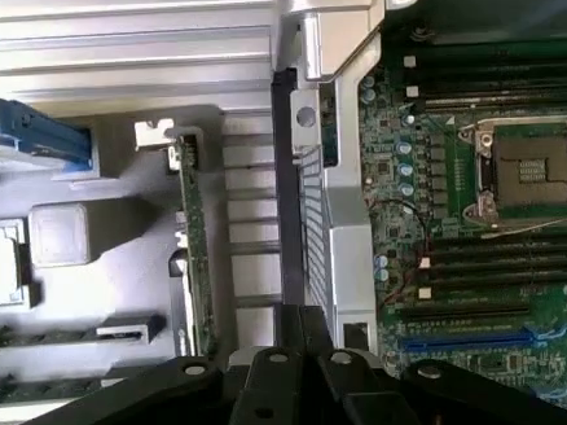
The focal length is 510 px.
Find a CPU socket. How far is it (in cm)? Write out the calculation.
Location: (537, 163)
Endpoints: (532, 116), (537, 220)
Apparent span = √((537 − 532)² + (220 − 116)²) = 104 px
True span ≈ 7.3 cm
Depth = focal length × true span / apparent span = 510 × 7.3 / 104 = 35.8 cm
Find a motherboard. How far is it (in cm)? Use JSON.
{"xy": [517, 180], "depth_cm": 35.5}
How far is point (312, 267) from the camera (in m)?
0.290
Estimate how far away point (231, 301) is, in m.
0.374
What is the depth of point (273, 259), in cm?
37.6
